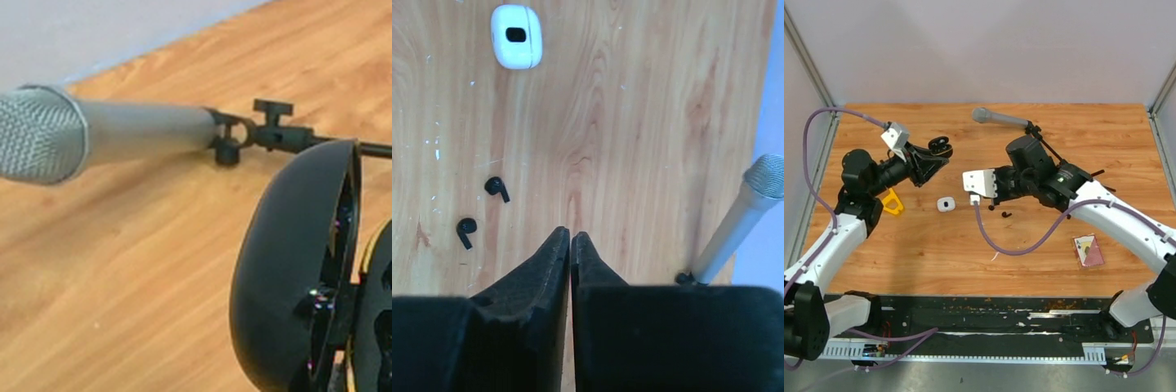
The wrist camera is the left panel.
### Depth of the grey microphone at [32, 133] from the viewer?
15.6 in

### Quick one: the surface at [215, 355] or the surface at [371, 369], which is farther out from the camera?
the surface at [215, 355]

### the depth at the surface at [319, 122]?
25.2 in

